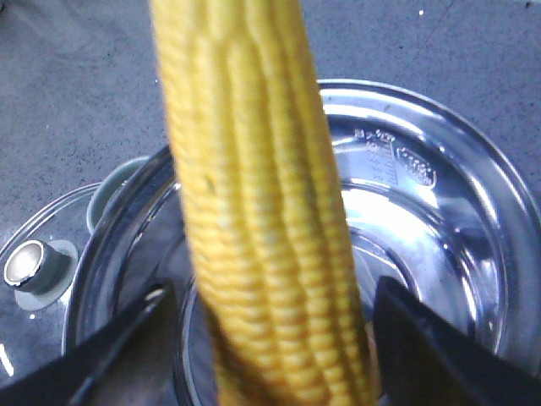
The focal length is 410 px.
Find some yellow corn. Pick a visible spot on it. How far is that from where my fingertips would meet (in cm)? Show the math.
Where the fingertips would meet: at (276, 306), depth ≈ 11.7 cm
Yellow corn: at (250, 139), depth ≈ 9.4 cm
Ahead = object depth − fingertip depth = 9.4 − 11.7 = -2.3 cm
Right of the fingertips ≈ -0.6 cm
Down from the fingertips ≈ -4.4 cm
Total distance = √(ahead² + right² + down²) = √((-2.3)² + (-0.6)² + (-4.4)²) = 5.0 cm
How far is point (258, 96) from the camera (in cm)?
9.2
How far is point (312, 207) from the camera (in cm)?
9.8
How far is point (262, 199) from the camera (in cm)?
9.5
